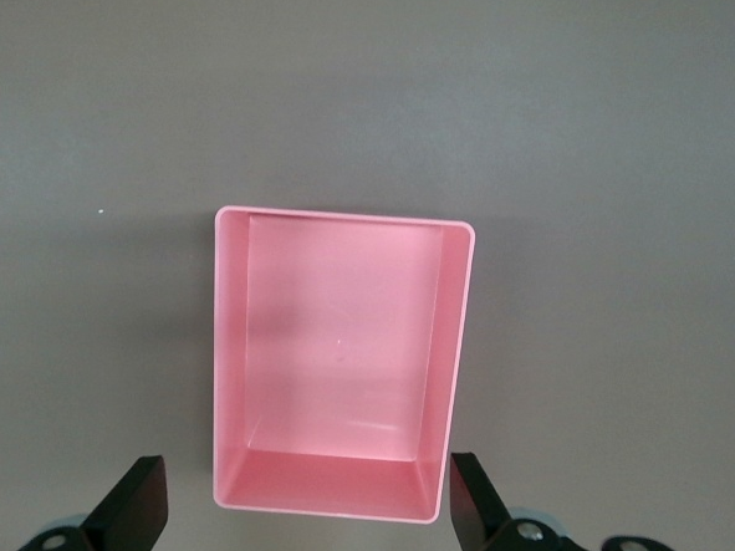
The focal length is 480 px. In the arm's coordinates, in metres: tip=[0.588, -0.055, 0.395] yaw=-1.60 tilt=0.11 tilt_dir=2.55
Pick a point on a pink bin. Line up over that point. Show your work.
Pink bin: at (341, 306)
Spot straight below the gripper: (346, 267)
Gap right in the picture ≈ -0.006 m
Gap up in the picture ≈ -0.045 m
Picture right, in the arm's axes = (cos(yaw), sin(yaw)) = (cos(-1.60), sin(-1.60)) = (-0.029, -1.000)
Picture up, in the arm's axes = (-sin(yaw), cos(yaw)) = (1.000, -0.029)
Move = gap right × picture right + gap up × picture up = -0.006 × (-0.029, -1.000) + (-0.045) × (1.000, -0.029) = (-0.045, 0.007) m
New position = tip + move = (0.588, -0.055) + (-0.045, 0.007) = (0.543, -0.048) m
Length of the move = √((-0.045)² + 0.007²) = 0.046 m
Lined up before moving (within 0.02 m)? 0.046 ≥ 0.02, so no
